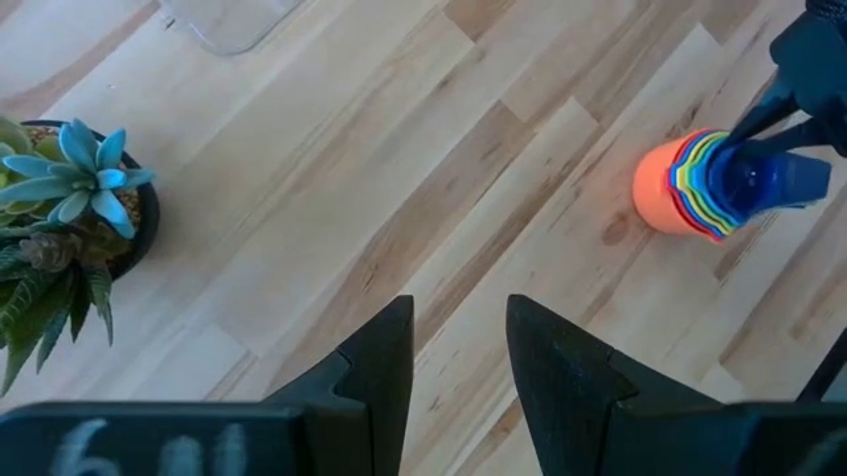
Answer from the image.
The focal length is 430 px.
**Question:** Aligning with the small potted plant seen at (66,198). Lateral correction? Vertical correction? [cm] Roughly is fine. Format: JSON Use signs: + is right and up.
**Answer:** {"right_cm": -19, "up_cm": 0}

**Question:** Would the gripper still be short of the small potted plant seen at (66,198) after advancing 19 cm in the direction it points? Format: JSON
**Answer:** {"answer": false}

